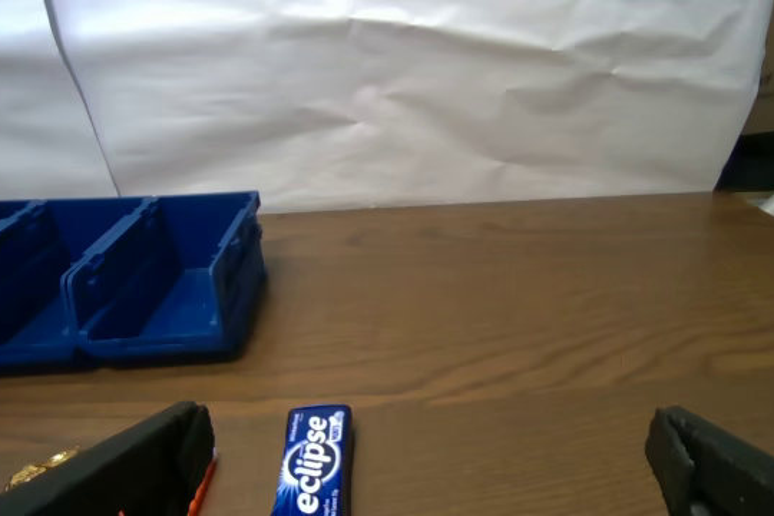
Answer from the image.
To reach the blue pack, does the tray near column 166, row 280 need to go left or right, judging by the image?
Answer:
right
Will the fingertips stop short of the blue pack if the gripper is pushed forward 7.8 centimeters? Return a boolean.
Answer:
true
Can you tell me whether the gripper should move up or down in the image to get closer to the blue pack?
Answer:
down
Which is it for the tray near column 166, row 280 to reach the blue pack: farther from the camera, or closer to it?
Answer:
closer
